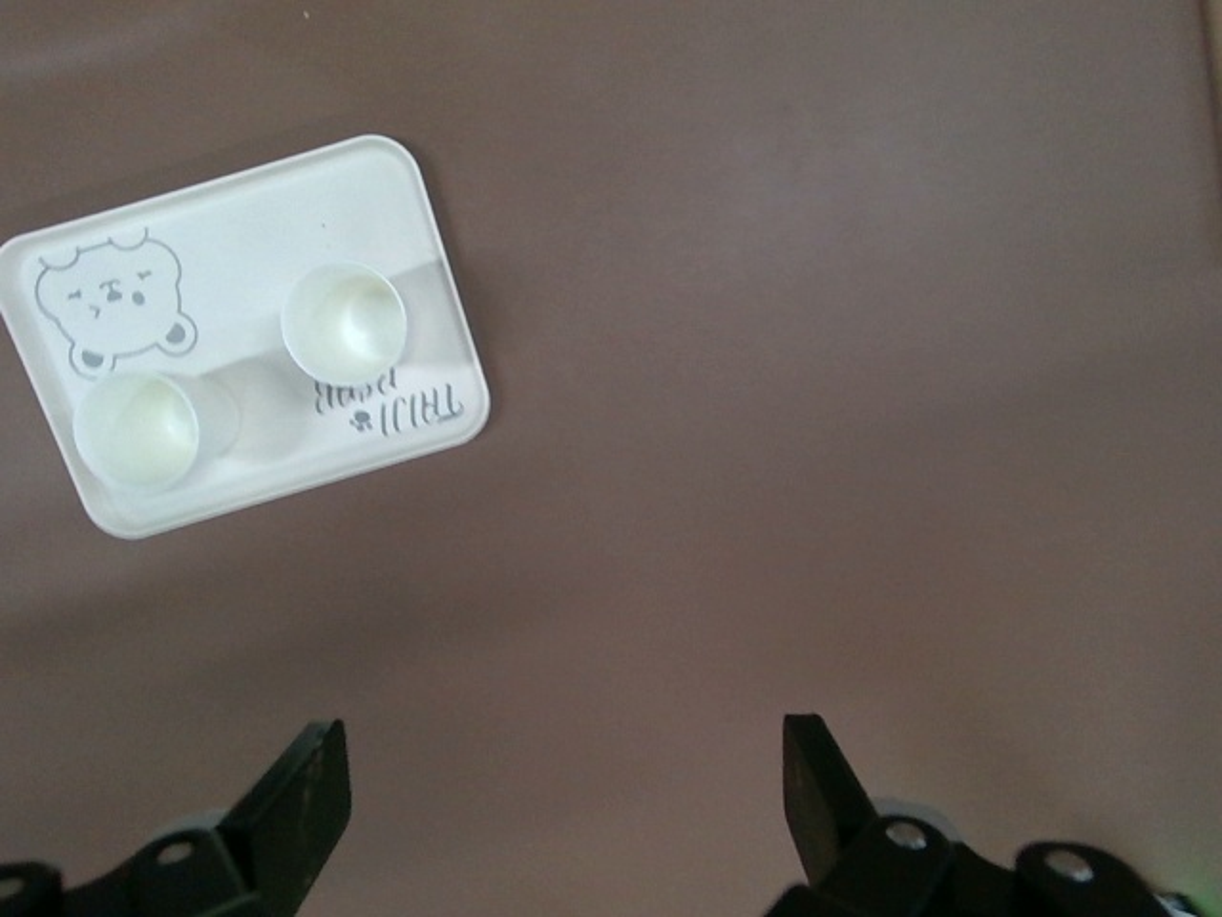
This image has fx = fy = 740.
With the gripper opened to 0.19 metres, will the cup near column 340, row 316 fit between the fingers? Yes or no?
Yes.

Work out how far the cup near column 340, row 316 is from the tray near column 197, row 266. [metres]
About 0.108 metres.

